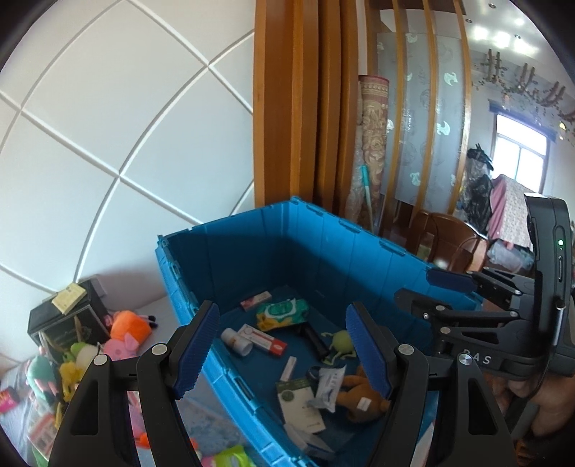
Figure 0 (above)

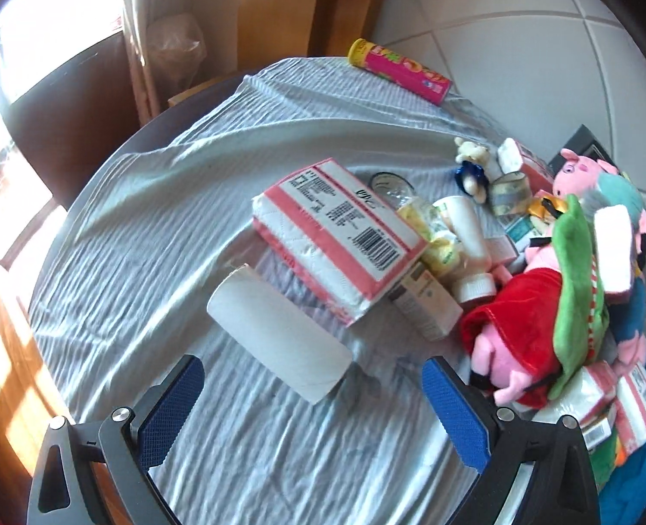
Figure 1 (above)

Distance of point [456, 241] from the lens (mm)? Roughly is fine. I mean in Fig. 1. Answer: 201
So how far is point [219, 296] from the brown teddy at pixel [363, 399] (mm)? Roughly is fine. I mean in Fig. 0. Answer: 471
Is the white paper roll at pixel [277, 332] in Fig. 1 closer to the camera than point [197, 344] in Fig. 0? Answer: No.
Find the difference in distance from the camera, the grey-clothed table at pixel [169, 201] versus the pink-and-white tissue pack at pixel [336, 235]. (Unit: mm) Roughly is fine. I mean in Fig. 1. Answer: 52
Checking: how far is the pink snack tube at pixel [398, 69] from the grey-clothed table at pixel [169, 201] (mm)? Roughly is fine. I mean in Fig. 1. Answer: 470
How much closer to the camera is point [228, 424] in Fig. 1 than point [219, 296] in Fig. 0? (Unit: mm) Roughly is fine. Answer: 458
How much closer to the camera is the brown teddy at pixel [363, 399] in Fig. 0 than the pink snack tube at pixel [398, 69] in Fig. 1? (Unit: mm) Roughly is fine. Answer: 80
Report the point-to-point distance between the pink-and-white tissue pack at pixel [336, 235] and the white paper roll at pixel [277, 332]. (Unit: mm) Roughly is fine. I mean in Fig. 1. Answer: 77
